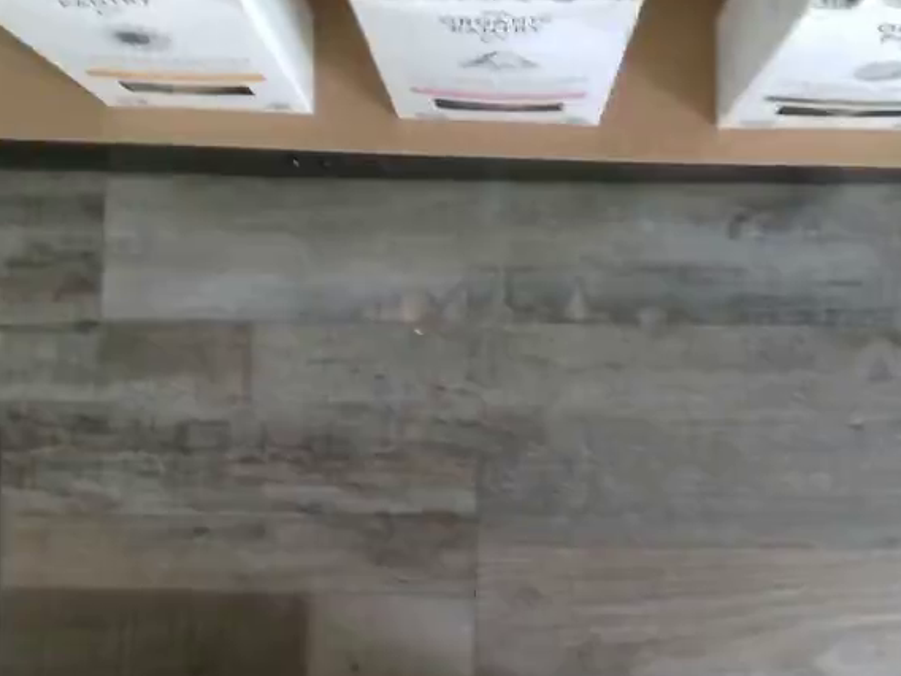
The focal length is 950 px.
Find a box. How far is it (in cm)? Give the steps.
Position in the image: (508, 30)
Edge pixels: (365, 33), (630, 33)
Apparent size = 630 - 365 = 265 px
Real size ≈ 11.7 cm
Distance = focal length * real size / apparent size = 950 * 11.7 / 265 = 41.9 cm
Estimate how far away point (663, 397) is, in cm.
62.7
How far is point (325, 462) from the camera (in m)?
0.62
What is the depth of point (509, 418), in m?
0.62
